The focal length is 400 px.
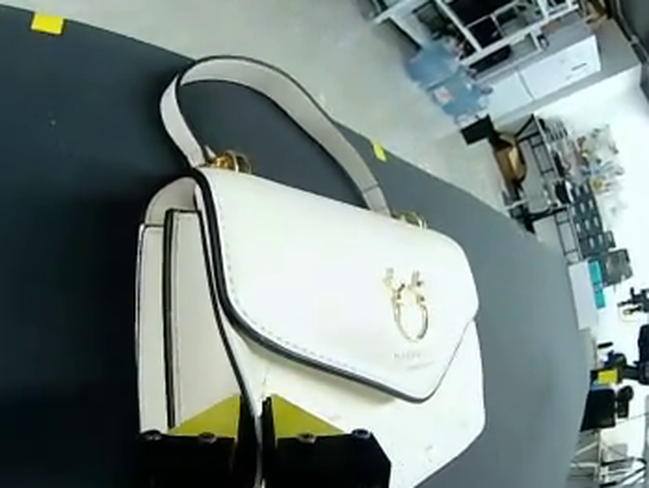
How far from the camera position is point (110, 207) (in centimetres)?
14.9

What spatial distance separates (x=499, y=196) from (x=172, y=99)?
17.005 ft

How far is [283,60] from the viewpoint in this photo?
1.848 metres

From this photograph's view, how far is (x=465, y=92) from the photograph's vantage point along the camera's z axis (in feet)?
11.459

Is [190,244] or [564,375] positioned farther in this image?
[564,375]

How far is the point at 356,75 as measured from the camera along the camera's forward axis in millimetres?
2473

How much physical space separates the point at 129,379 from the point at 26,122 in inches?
4.63

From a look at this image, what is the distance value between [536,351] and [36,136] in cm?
77.5

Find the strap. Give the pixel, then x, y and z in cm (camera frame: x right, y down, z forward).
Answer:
(255, 116), at (-4.2, -8.2, 24.0)

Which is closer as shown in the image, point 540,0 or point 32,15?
point 32,15

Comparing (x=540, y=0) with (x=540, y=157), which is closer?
(x=540, y=0)

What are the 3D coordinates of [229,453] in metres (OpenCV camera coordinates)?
(-0.020, 0.047, 0.078)

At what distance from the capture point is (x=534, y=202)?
5218mm

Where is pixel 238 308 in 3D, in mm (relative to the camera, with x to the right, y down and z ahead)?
(-26, 20, 117)

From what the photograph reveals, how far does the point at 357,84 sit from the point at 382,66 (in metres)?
0.682

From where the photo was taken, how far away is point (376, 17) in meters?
3.203

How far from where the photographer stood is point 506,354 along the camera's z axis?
0.486 m

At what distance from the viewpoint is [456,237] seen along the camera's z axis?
0.439 m
